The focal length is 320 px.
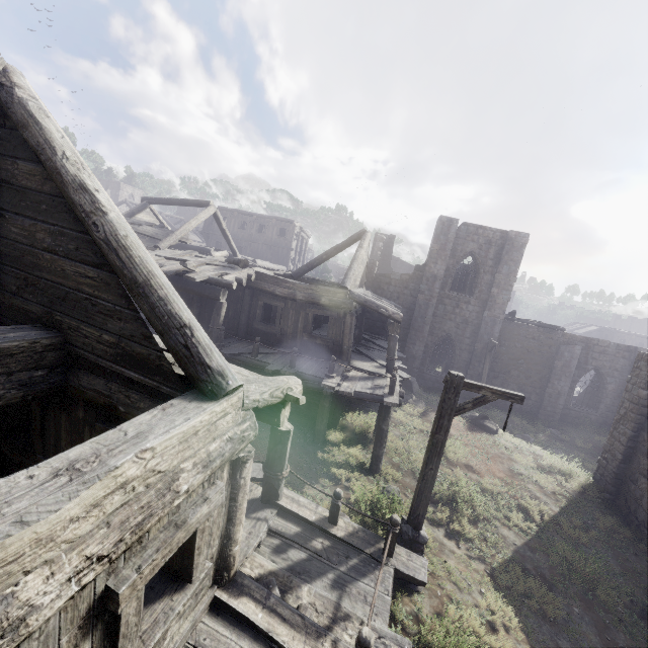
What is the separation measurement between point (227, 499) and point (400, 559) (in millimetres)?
3935

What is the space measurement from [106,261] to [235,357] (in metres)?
8.76

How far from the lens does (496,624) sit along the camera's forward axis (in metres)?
6.86

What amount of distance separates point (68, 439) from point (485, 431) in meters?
17.2

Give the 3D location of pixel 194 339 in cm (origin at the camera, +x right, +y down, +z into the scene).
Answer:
(-140, 17, 351)

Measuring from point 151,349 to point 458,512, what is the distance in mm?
10773

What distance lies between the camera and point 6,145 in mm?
4344

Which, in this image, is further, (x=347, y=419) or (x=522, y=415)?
(x=522, y=415)

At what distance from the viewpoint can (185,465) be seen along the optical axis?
298 cm

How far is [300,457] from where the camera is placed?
10719 mm

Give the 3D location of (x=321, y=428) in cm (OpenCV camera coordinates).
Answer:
(-9, 390, 1205)

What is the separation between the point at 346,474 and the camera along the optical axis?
10.4 meters

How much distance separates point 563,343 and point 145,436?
26626 mm

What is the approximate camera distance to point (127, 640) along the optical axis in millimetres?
2740

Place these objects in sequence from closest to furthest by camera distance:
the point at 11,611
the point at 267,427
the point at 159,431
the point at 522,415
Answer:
the point at 11,611 < the point at 159,431 < the point at 267,427 < the point at 522,415

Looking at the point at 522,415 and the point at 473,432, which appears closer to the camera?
the point at 473,432

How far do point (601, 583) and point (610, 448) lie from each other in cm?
638

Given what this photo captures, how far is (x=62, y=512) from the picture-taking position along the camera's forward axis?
193 centimetres

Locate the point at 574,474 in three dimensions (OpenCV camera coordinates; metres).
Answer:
(10.56, 6.33, 13.65)

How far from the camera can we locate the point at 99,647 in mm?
2543

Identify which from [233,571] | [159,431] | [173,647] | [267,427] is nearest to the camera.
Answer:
[159,431]

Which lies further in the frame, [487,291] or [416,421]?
[487,291]

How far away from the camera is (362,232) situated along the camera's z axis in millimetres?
17266
